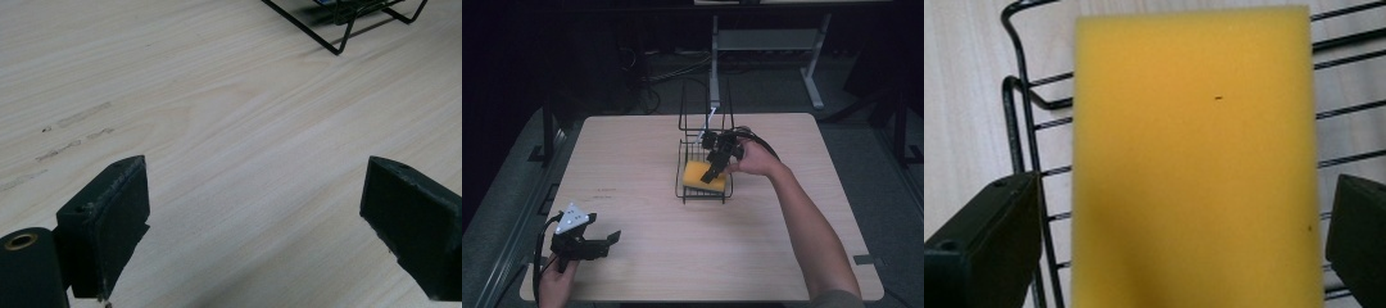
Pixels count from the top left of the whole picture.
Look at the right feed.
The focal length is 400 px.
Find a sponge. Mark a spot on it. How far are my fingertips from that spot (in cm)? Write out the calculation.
Where the fingertips would meet: pixel (1176, 187), depth ~ 11.2 cm
Sponge: pixel (1196, 193), depth ~ 10.7 cm
Ahead = object depth - fingertip depth = 10.7 - 11.2 = -0.5 cm
Right of the fingertips ~ 0.5 cm
Down from the fingertips ~ 0.1 cm
Total distance = sqrt(ahead**2 + right**2 + down**2) = sqrt((-0.5)**2 + 0.5**2 + 0.1**2) = 0.7 cm
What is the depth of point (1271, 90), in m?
0.11
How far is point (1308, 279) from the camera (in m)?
0.10
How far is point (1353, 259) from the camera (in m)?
0.09
